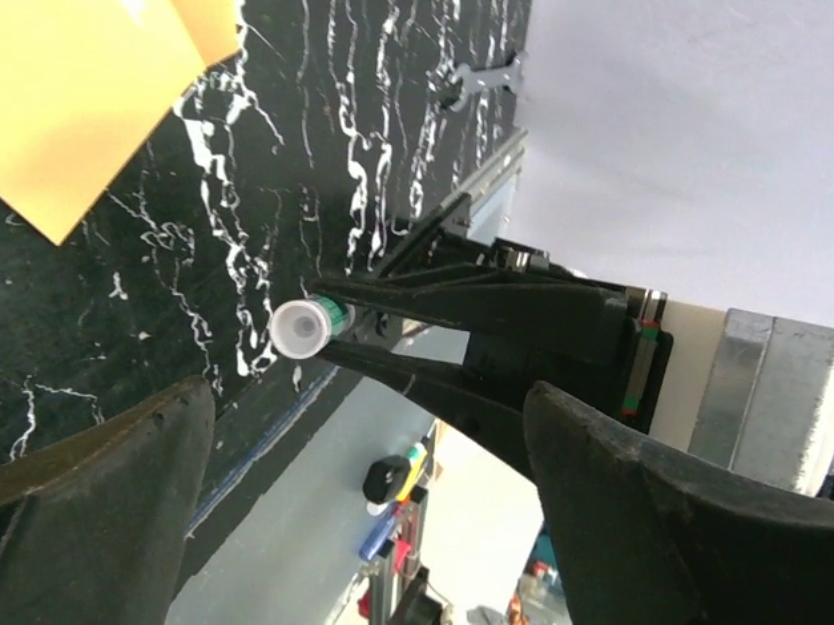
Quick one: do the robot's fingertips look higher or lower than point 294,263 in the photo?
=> In the photo, the robot's fingertips appear lower than point 294,263.
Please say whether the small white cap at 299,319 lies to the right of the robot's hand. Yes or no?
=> No
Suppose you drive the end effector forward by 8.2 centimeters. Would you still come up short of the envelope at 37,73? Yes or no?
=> Yes
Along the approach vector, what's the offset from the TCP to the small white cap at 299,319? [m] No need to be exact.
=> About 0.04 meters.
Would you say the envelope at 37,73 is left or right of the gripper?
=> Easy: left.
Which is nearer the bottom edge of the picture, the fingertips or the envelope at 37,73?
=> The fingertips are nearer the bottom of the picture than the envelope at 37,73.
